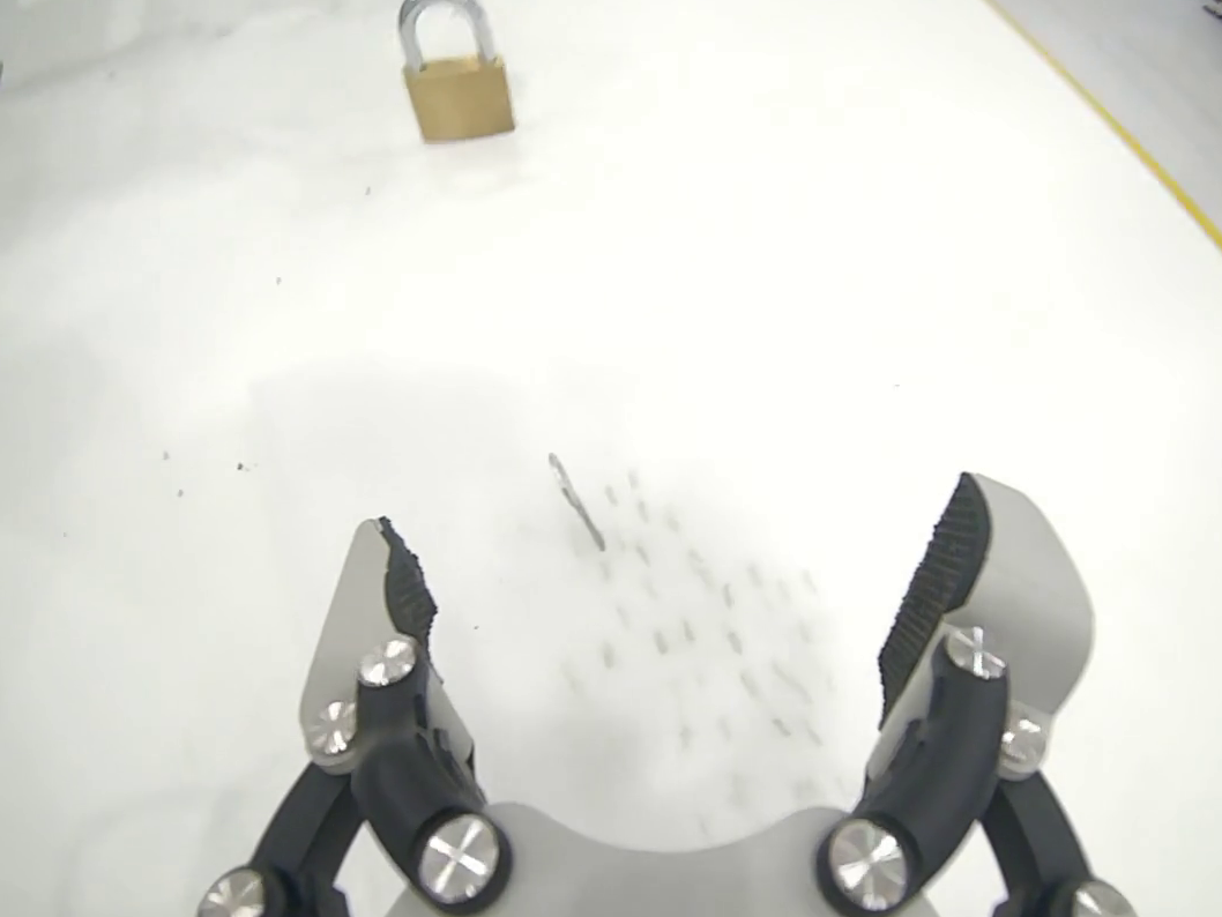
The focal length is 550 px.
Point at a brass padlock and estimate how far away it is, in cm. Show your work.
Pixel: (459, 96)
Opposite edges: (405, 67), (495, 52)
Size in pixels = √((495 − 405)² + (67 − 52)²) = 91 px
Physical size ≈ 4.0 cm
Depth = focal length × physical size ÷ size in pixels = 550 × 4.0 ÷ 91 = 24.2 cm
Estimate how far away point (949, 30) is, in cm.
33.9
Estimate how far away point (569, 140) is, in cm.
27.1
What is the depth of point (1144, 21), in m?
1.85
